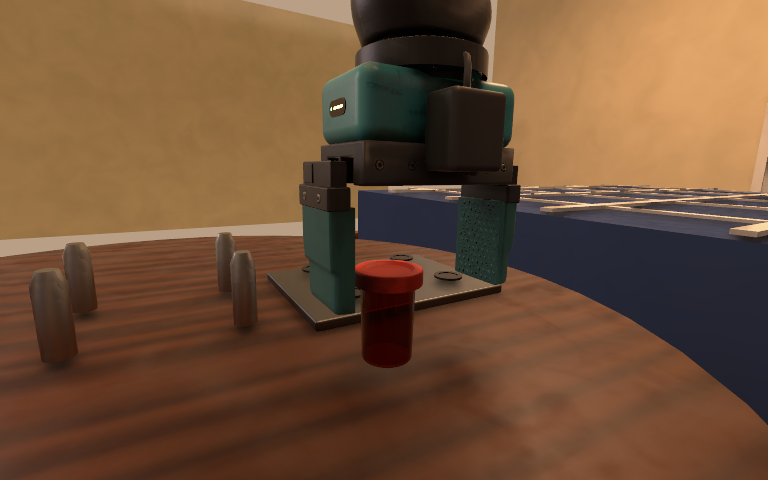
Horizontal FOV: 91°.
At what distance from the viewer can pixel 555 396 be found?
0.620ft

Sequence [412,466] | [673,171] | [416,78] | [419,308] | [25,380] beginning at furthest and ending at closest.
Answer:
1. [673,171]
2. [419,308]
3. [25,380]
4. [416,78]
5. [412,466]

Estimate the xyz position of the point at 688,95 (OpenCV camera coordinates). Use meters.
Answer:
(2.232, -1.059, 2.750)

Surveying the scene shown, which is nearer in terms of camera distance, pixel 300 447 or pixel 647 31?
pixel 300 447

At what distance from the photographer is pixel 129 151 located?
16.206 ft

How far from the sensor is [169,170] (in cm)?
520.4

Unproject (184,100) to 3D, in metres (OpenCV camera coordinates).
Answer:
(-2.739, -1.916, 5.152)

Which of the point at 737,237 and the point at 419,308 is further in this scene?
the point at 737,237

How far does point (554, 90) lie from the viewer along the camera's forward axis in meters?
3.666

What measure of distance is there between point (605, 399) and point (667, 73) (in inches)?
142.37

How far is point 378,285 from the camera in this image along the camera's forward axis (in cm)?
19.8

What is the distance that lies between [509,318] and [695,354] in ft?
1.608

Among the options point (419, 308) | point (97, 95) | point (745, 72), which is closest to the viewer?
point (419, 308)

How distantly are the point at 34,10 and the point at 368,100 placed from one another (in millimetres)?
6262

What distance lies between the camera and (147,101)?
494.5 centimetres

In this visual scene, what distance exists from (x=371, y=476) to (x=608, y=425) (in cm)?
10.9

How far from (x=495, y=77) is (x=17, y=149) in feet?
18.460

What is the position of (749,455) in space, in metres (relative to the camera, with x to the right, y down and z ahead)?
(0.148, 0.087, 0.151)

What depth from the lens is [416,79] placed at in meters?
0.170

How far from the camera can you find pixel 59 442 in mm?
153

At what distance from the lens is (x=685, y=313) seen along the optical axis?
1.905ft

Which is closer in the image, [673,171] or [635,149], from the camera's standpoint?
[673,171]

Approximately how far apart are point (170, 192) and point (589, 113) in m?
5.215
